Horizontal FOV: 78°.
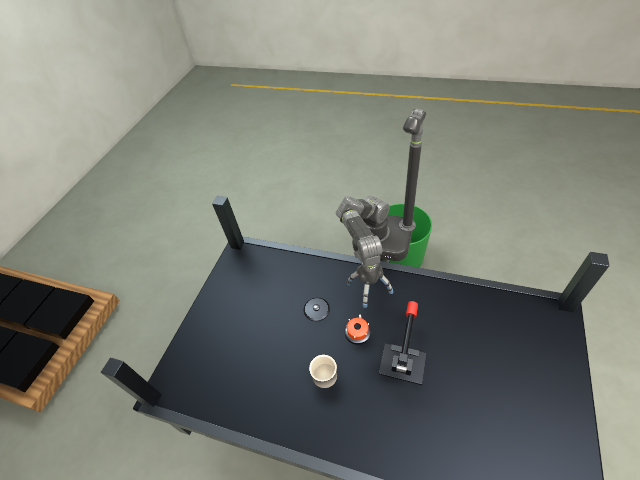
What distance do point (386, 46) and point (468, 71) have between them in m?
1.005

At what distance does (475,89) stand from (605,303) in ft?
9.358

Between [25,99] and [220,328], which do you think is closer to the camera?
[220,328]

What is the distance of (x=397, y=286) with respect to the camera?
1.932 m

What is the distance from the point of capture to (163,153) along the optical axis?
4.289 meters

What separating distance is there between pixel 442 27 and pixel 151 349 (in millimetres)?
4309

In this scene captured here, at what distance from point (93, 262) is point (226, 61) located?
3.453m

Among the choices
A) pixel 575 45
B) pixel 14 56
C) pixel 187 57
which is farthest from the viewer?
pixel 187 57

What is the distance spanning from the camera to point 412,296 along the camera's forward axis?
6.193ft

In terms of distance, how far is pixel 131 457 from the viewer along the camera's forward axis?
2310mm

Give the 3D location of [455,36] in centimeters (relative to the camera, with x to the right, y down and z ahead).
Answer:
(150.4, -225.9, 435.0)

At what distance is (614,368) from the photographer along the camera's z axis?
93.22 inches

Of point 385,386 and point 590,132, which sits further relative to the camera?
point 590,132

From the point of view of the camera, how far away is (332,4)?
447.6 centimetres

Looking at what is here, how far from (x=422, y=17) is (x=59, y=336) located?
4.547 metres

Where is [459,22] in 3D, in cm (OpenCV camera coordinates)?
(150.7, -235.0, 423.4)

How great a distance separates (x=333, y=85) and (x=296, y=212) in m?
2.207

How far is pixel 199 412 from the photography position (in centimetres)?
163.0

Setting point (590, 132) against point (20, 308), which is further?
point (590, 132)

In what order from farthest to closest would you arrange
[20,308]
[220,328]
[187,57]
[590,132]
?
1. [187,57]
2. [590,132]
3. [20,308]
4. [220,328]

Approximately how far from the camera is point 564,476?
1365mm

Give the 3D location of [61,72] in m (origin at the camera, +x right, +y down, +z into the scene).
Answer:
(-2.468, -1.599, 3.741)

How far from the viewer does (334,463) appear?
4.762 feet
